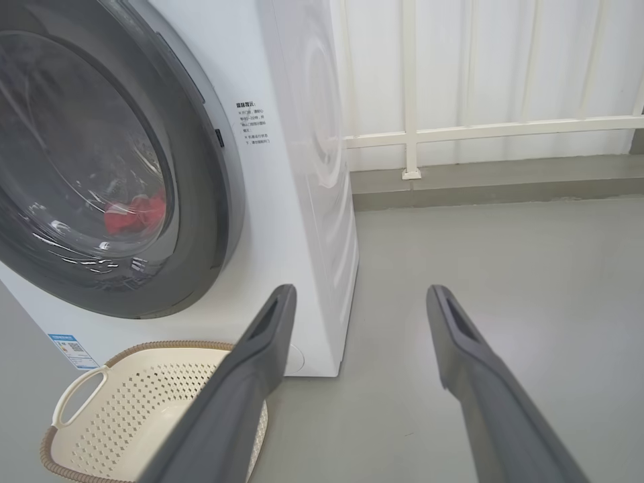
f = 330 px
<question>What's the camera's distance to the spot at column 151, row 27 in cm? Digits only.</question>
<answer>32.6</answer>
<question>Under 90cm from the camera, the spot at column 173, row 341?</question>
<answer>Yes.</answer>
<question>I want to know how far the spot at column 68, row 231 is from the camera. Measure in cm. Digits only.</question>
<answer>55.3</answer>
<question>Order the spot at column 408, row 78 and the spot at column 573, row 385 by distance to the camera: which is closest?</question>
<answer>spot at column 573, row 385</answer>
